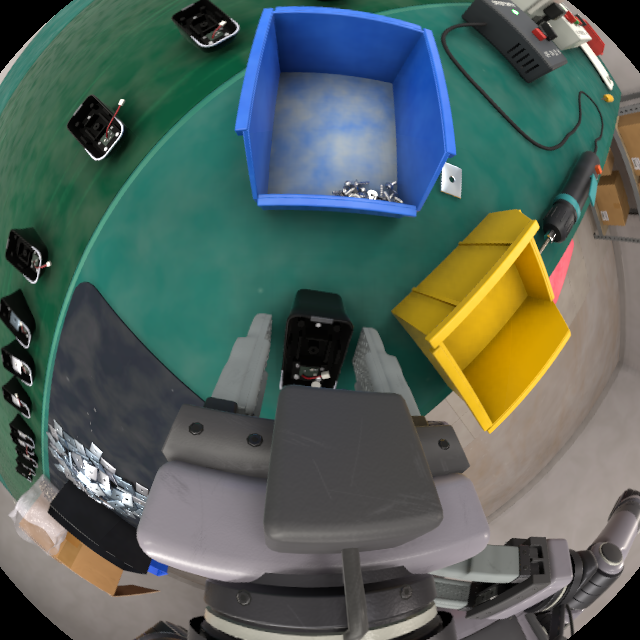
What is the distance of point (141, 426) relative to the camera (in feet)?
0.610

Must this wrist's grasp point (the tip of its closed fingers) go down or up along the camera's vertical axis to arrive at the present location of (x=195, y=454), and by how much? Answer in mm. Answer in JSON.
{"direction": "down", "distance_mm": 23}

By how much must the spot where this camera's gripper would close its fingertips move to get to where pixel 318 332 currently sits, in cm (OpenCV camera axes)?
(0.3, -0.5, -0.7)

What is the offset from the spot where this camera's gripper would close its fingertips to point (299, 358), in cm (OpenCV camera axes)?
(-1.1, 1.4, 0.8)

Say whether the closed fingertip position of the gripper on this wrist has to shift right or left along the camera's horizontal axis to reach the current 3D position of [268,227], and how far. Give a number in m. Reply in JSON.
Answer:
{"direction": "left", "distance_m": 0.031}

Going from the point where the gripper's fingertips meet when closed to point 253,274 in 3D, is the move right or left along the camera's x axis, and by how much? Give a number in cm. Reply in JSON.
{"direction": "left", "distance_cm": 4.2}

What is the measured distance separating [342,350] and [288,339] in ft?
0.111

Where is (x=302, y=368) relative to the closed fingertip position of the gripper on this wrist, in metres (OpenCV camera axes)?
(-0.009, 0.021, 0.007)

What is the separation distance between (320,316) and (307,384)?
6.7 centimetres

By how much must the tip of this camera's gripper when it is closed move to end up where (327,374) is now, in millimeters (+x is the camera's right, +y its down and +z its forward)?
(8, 24, 0)

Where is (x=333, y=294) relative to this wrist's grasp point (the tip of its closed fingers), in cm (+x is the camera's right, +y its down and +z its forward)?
(1.3, -3.0, 0.6)

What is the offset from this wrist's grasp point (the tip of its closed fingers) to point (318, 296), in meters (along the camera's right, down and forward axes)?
(0.003, -0.028, 0.000)

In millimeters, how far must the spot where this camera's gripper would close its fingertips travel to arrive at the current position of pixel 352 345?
35

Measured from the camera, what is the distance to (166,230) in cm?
14.7

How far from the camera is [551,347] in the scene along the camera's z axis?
12.4 cm

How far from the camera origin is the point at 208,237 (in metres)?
0.151

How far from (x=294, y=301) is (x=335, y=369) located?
53mm

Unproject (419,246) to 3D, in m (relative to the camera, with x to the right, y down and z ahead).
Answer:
(0.073, -0.054, 0.163)

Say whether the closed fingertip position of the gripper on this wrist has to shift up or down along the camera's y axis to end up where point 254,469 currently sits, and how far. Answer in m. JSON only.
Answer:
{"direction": "down", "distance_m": 0.026}

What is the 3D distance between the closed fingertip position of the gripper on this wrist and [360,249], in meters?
0.069
